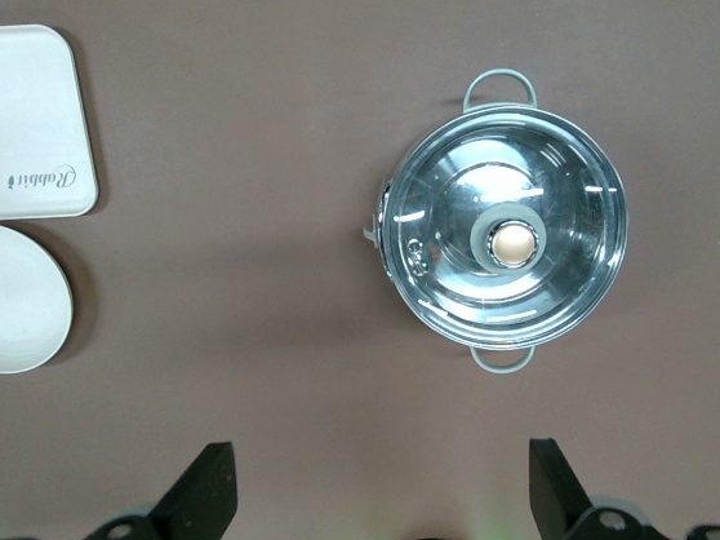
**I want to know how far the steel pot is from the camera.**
17.6 inches

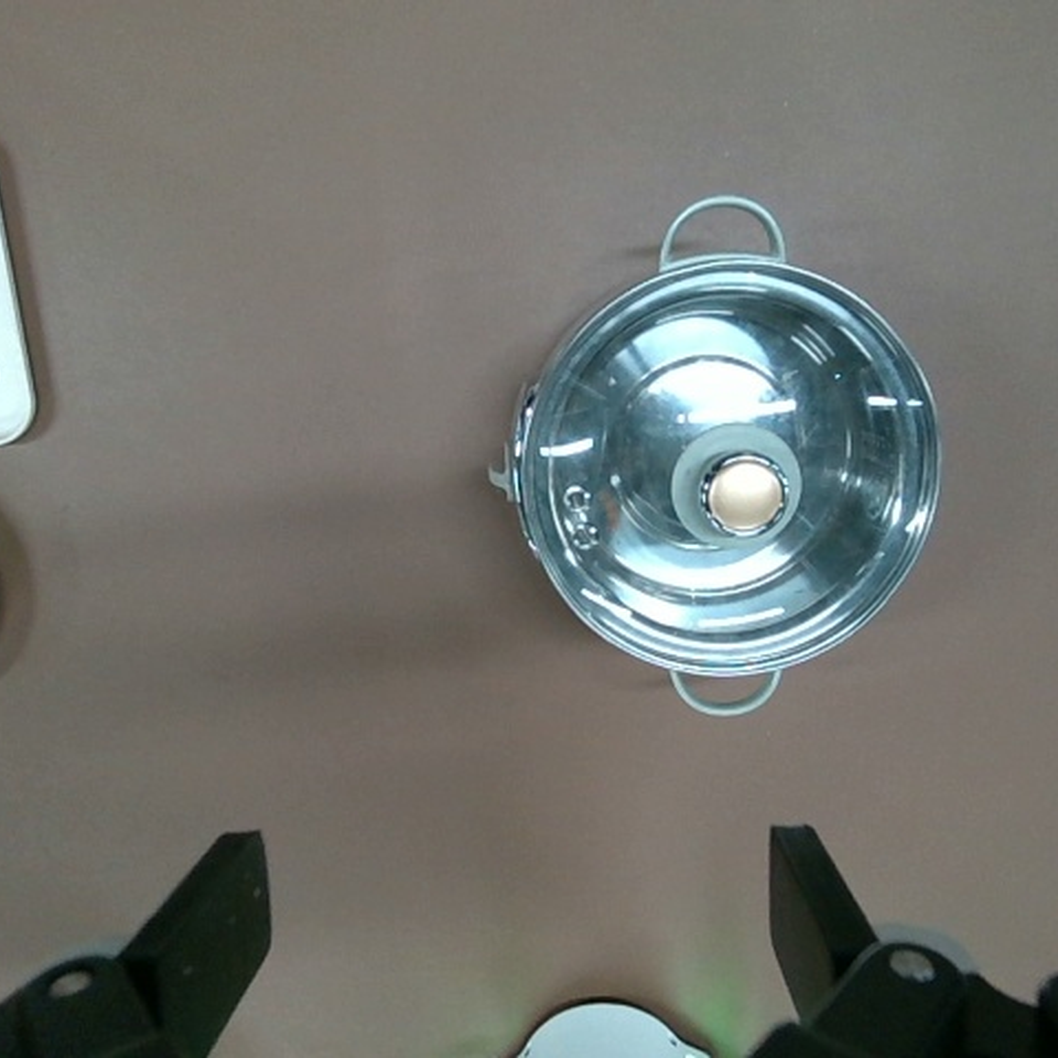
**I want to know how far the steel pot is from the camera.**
17.6 inches

